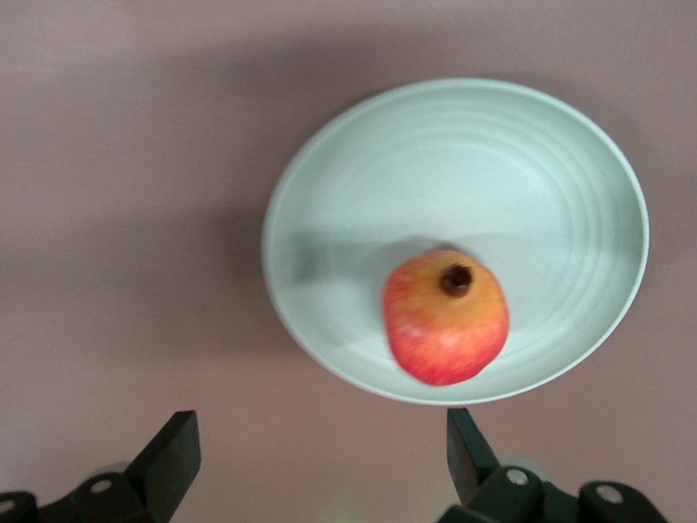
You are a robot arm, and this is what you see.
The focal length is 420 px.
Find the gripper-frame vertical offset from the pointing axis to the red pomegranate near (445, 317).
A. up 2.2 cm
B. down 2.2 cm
A.
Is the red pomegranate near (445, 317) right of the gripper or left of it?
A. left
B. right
B.
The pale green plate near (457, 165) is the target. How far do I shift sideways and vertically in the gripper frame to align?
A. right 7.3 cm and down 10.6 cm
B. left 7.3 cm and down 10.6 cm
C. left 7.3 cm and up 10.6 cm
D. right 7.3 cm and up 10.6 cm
D.
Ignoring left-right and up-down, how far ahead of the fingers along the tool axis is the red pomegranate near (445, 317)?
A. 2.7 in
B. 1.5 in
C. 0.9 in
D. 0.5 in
A.
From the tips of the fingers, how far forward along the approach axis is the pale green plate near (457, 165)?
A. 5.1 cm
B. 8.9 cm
B.
